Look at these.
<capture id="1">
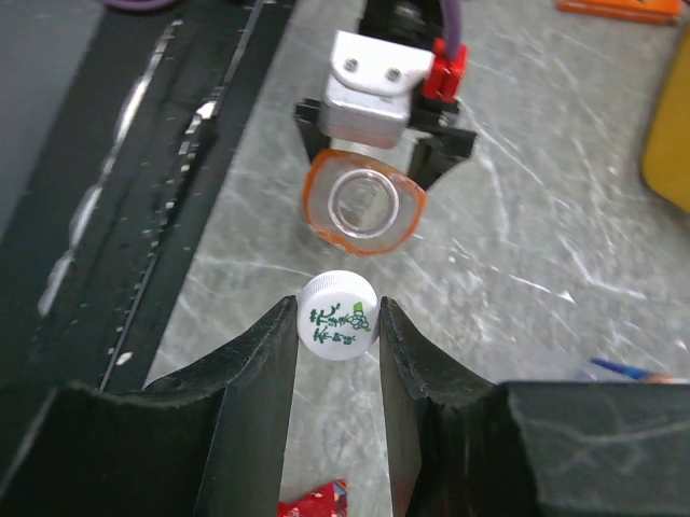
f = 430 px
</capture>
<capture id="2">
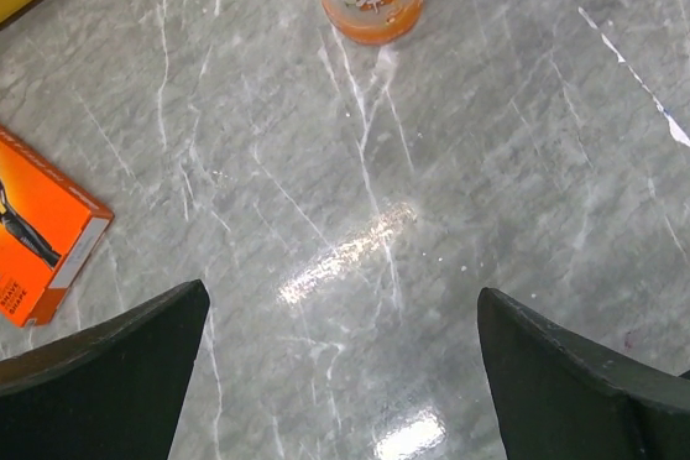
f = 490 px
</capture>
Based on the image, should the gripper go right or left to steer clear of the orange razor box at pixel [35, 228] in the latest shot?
right
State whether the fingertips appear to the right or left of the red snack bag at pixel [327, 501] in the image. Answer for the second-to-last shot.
right
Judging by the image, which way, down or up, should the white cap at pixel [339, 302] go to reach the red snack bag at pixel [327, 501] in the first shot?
down
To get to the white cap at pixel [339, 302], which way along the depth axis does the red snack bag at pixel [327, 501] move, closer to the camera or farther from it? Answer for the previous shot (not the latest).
closer
